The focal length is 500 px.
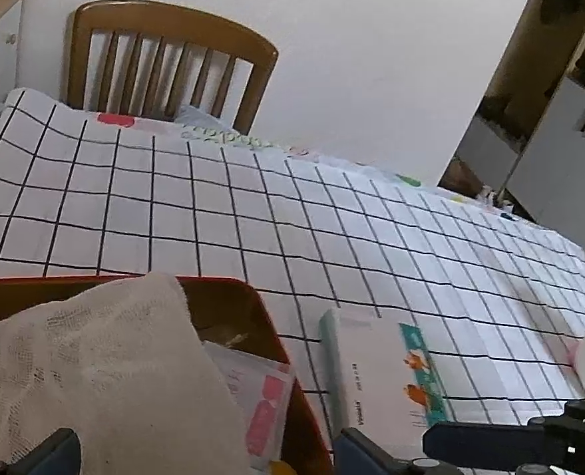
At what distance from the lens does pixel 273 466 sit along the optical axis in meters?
0.220

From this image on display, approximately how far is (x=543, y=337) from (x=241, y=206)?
35.8cm

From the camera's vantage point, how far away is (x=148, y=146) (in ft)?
1.646

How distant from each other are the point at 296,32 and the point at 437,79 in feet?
1.463

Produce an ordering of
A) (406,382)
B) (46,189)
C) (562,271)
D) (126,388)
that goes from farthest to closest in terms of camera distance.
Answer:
(562,271), (46,189), (406,382), (126,388)

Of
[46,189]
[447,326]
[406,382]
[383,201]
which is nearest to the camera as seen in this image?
[406,382]

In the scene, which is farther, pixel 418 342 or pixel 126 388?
pixel 418 342

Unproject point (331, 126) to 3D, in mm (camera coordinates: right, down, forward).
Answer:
(115, -313, 1377)

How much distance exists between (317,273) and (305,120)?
0.981 metres

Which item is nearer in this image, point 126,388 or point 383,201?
point 126,388

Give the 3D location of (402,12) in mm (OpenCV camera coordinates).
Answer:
(307, -601, 1212)

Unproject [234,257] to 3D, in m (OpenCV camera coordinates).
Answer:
(-0.047, 0.016, 0.408)

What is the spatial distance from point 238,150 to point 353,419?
14.17 inches

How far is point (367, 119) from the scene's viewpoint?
4.577 feet

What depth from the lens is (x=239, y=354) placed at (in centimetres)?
23.5

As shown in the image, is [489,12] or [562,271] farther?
[489,12]

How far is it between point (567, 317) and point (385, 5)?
36.88 inches

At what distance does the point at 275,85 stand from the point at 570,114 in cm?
193.6

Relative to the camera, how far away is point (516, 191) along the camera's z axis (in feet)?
8.954

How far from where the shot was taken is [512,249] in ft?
2.121

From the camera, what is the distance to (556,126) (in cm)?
245.0

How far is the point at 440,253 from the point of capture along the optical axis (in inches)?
21.50

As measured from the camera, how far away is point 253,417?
0.720 ft
